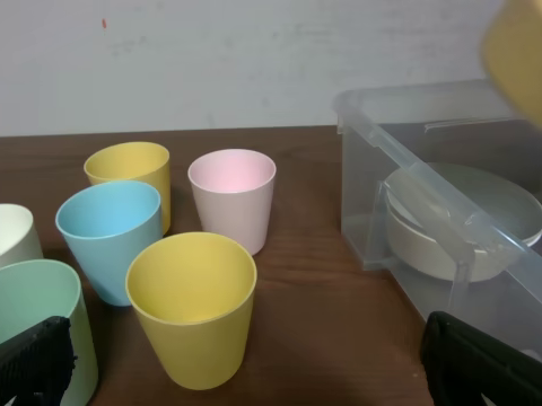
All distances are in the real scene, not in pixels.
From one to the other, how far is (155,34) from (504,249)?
498mm

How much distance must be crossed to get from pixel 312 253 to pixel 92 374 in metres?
0.21

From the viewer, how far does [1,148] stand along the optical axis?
528 millimetres

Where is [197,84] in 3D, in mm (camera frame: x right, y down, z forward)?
(-112, -180, 546)

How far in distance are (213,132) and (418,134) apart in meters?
0.32

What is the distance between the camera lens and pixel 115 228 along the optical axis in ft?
1.03

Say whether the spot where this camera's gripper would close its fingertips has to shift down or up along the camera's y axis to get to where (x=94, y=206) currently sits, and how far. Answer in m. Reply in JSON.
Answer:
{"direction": "up", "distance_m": 0.031}

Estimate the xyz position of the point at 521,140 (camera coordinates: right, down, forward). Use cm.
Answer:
(24.5, -6.2, 38.1)

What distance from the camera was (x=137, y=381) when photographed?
0.789ft

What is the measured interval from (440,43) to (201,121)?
0.37 metres

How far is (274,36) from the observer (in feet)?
1.70

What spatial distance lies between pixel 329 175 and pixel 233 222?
198 millimetres

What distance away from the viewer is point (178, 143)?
54.7 centimetres

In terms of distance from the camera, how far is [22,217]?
0.855 ft

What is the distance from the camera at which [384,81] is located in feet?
1.86

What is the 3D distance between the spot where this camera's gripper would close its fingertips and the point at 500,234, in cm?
13.7

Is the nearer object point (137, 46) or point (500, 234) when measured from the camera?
point (500, 234)

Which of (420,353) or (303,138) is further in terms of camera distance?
(303,138)

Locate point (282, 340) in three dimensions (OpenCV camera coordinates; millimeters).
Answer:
(8, 102, 273)

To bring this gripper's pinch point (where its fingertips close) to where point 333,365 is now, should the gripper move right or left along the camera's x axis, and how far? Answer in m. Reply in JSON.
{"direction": "right", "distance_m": 0.052}

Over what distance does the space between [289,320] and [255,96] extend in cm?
37.8

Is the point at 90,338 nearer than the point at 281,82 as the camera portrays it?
Yes

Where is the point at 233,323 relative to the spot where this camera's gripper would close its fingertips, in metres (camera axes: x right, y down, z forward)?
(-0.012, 0.033, 0.107)

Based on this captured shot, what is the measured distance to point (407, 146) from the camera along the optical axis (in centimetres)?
36.2

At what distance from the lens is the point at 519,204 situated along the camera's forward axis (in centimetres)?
31.0

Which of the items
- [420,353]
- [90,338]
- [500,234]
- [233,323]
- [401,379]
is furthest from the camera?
[401,379]

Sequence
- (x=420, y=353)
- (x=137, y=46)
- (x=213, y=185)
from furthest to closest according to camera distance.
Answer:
(x=137, y=46)
(x=213, y=185)
(x=420, y=353)
